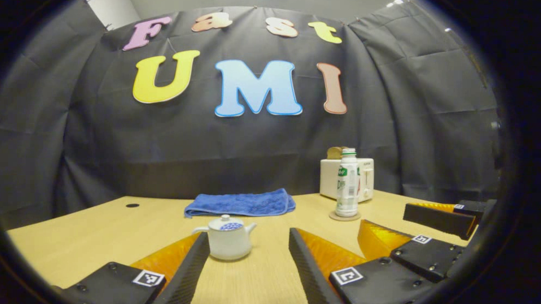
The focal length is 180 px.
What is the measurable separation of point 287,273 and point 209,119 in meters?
0.716

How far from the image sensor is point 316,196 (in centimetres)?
76.0

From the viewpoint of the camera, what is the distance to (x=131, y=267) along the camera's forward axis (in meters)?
0.048

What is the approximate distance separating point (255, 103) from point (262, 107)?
0.039 meters

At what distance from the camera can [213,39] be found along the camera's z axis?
0.794 m

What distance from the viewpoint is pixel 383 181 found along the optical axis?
0.818 m

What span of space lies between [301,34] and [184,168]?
119.0 centimetres

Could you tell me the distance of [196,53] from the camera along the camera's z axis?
754 mm

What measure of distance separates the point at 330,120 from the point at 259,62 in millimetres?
508

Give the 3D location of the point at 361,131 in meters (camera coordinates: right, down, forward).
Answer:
(0.528, -0.138, 0.901)

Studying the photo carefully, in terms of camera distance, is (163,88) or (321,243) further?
(163,88)

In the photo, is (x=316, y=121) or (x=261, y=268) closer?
(x=261, y=268)

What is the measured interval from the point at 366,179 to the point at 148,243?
0.723m

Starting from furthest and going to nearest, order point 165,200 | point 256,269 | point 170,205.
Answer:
point 165,200
point 170,205
point 256,269

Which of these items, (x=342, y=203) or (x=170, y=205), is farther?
(x=170, y=205)

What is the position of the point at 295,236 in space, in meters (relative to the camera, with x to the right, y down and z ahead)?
(0.022, 0.075, 0.123)

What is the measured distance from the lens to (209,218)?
50.1cm

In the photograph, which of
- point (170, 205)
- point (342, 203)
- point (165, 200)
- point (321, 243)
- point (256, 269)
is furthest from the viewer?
point (165, 200)

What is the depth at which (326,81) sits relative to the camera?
2.911 ft

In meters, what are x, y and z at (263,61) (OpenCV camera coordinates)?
(-0.019, -0.550, 0.823)

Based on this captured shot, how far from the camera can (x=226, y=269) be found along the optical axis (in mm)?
235

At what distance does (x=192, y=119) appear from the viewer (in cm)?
72.0

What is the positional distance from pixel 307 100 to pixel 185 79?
623 mm
